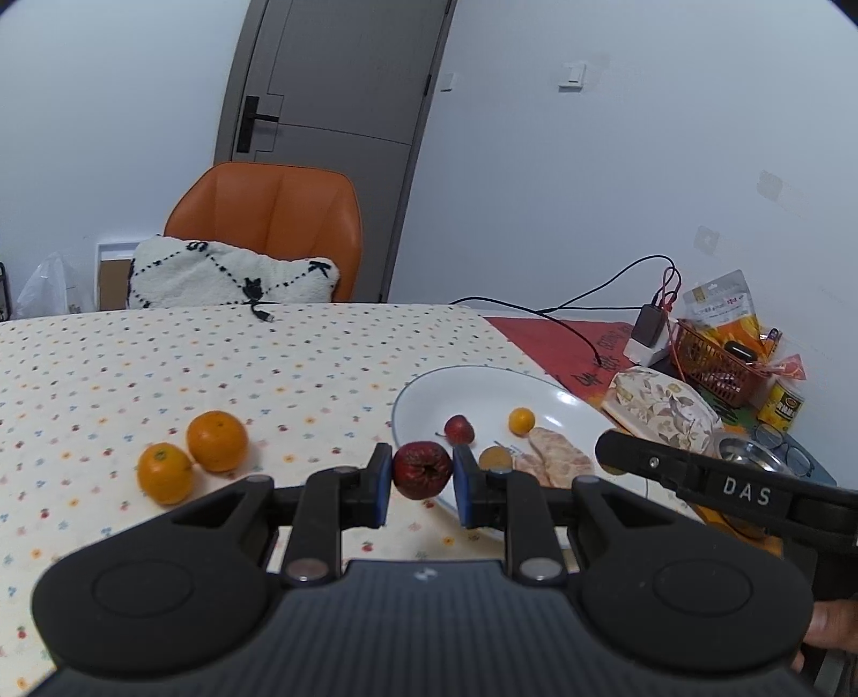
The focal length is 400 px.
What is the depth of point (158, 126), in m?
1.10
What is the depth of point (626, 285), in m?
0.89
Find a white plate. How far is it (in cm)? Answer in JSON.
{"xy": [483, 393], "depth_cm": 36.9}
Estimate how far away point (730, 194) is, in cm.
61.3
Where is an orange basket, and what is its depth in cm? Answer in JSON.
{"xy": [704, 361], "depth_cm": 61.3}
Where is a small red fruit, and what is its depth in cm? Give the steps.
Pixel: (421, 465)
Endpoints: (422, 441), (422, 498)
Span in pixels = 498 - 441 = 57 px
True span ≈ 2.1 cm
Distance = focal length × true span / span in pixels = 400 × 2.1 / 57 = 14.7 cm
